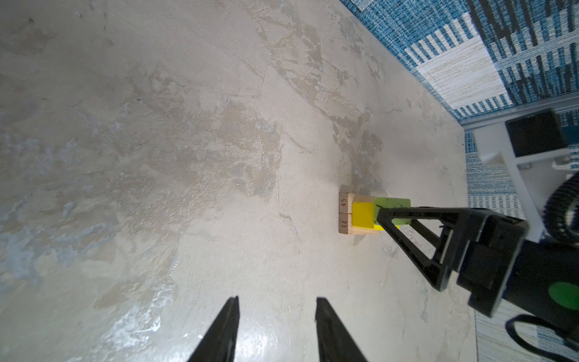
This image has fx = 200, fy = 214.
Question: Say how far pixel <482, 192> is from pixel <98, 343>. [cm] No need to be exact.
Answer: 88 cm

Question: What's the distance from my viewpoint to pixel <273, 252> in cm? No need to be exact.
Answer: 21 cm

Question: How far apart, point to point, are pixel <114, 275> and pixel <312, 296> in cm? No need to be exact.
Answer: 19 cm

